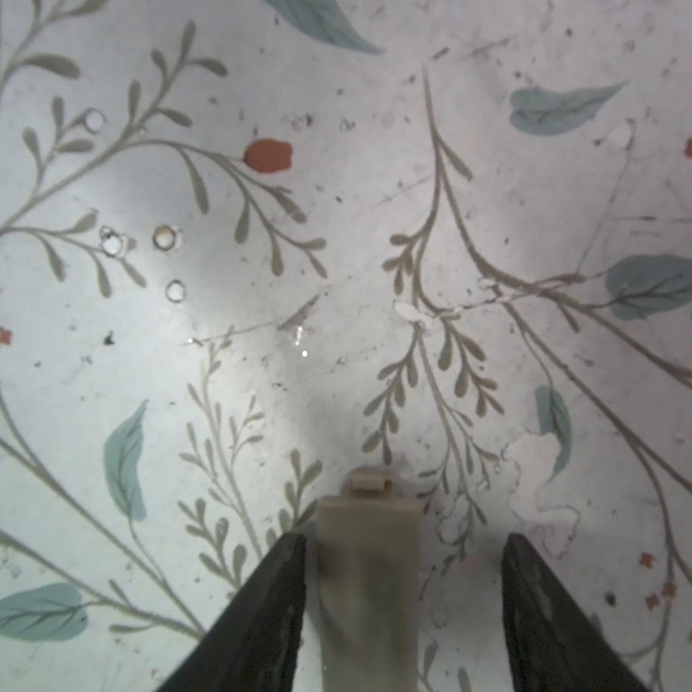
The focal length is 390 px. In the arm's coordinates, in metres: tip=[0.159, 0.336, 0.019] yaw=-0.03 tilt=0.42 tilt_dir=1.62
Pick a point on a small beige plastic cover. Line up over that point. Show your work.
Small beige plastic cover: at (367, 522)
Spot straight below the gripper: (399, 557)
Error right in the image: about -0.007 m
Error up in the image: about 0.010 m
Image right, in the arm's axes = (cos(yaw), sin(yaw)) = (cos(-0.03), sin(-0.03)) = (1.000, -0.030)
Image up, in the arm's axes = (-sin(yaw), cos(yaw)) = (0.030, 1.000)
Move = error right * image right + error up * image up = -0.007 * (1.000, -0.030) + 0.010 * (0.030, 1.000) = (-0.007, 0.010) m
New position = tip + move = (0.159, 0.336) + (-0.007, 0.010) = (0.152, 0.346) m
Length of the move = sqrt((-0.007)^2 + 0.010^2) = 0.012 m
Lined up before moving (within 0.02 m)? 0.012 < 0.02, so yes
